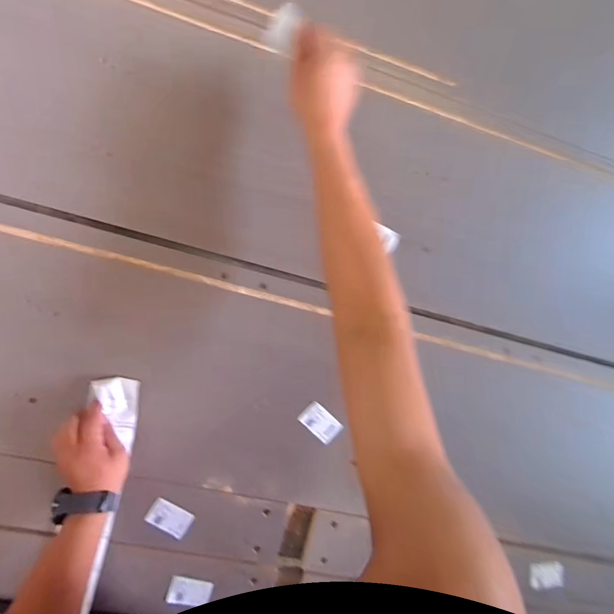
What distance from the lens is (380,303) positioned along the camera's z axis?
37.7 cm

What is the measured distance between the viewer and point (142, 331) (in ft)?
1.946

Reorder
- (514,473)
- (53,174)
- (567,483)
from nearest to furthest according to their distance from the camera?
(53,174), (567,483), (514,473)

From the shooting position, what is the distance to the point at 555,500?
0.991 m

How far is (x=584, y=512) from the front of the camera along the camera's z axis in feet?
3.077

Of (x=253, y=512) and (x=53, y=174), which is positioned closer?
(x=53, y=174)

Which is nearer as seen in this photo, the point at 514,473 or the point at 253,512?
the point at 253,512

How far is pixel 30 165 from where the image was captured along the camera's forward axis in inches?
20.26

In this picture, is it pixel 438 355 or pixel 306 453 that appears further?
pixel 438 355

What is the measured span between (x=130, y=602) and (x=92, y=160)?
0.652 metres

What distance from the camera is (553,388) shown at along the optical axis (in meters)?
0.909

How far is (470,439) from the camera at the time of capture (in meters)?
1.170

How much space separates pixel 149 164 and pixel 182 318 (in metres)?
0.251

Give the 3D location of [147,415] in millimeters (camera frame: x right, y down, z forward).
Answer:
(-261, 178, 591)

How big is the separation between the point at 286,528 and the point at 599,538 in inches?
35.02

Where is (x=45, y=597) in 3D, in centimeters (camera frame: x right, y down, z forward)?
(-28.8, 31.9, 39.9)

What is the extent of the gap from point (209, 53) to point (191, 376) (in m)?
0.504

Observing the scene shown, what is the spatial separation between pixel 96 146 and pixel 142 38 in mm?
162

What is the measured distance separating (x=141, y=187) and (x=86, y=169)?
2.94 inches

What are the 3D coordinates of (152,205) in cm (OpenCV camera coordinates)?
(-24.6, -16.2, 57.7)

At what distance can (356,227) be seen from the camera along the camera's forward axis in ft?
1.289

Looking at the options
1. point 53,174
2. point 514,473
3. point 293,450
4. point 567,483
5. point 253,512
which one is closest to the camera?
point 53,174

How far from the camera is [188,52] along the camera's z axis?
1.708ft
